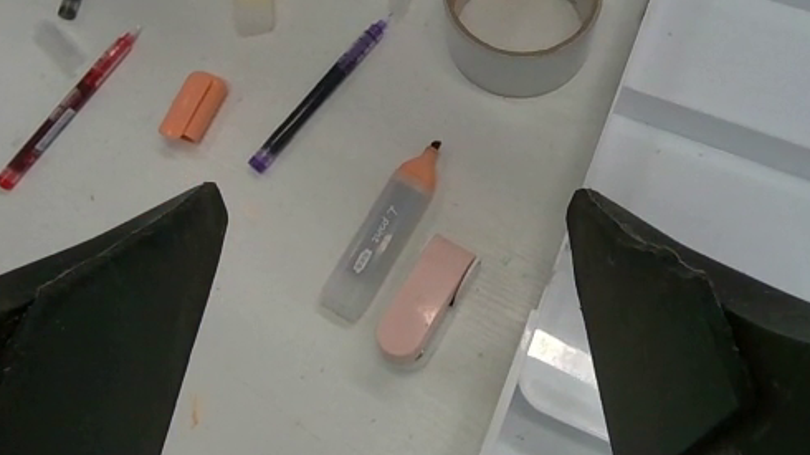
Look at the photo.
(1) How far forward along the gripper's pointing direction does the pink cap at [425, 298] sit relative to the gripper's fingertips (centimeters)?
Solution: about 4.6 cm
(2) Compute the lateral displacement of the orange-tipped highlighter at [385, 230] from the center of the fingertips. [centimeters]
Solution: left: 1.3 cm
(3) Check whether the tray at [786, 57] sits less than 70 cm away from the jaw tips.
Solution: yep
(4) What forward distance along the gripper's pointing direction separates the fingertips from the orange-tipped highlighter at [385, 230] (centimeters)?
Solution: about 8.9 cm
